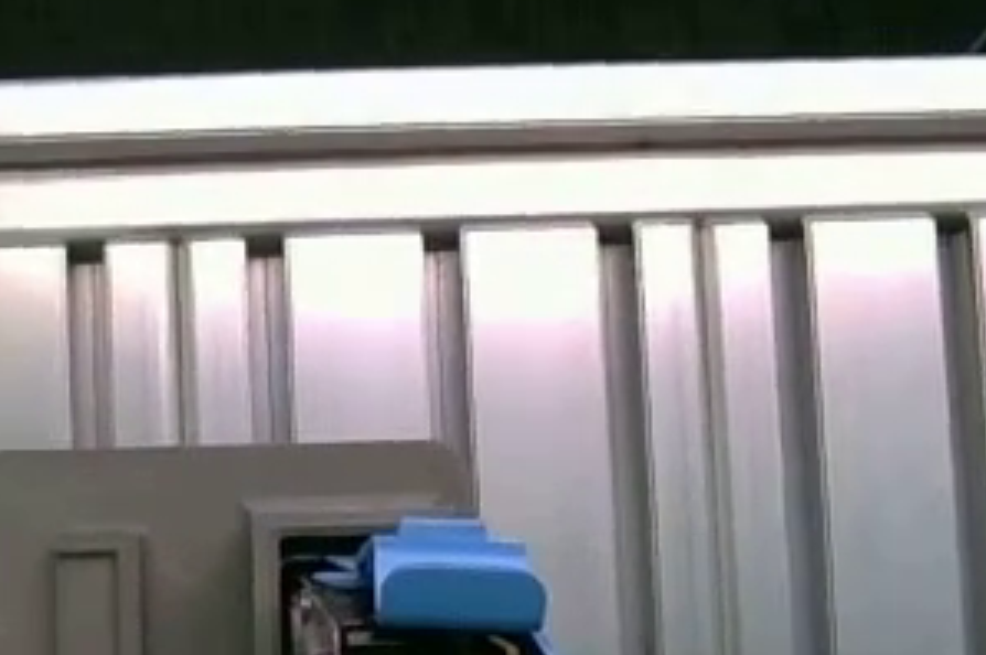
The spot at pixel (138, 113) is 0.0 centimeters above the work surface.
